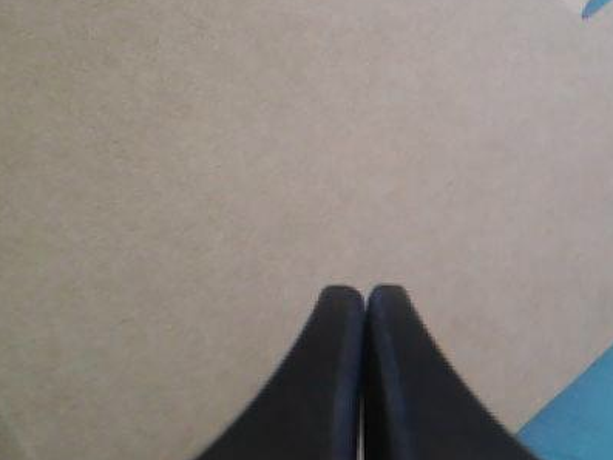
The depth at the spot at (386, 260) is three hundred twenty-seven millimetres.
The estimated depth of the spot at (431, 295) from the camera is three hundred twenty-six millimetres.
The z-distance from the camera to the spot at (74, 161) is three hundred thirty-four millimetres.
Relative to the camera, the spot at (116, 30) is deeper than the spot at (303, 408) by two hundred fifty-six millimetres.
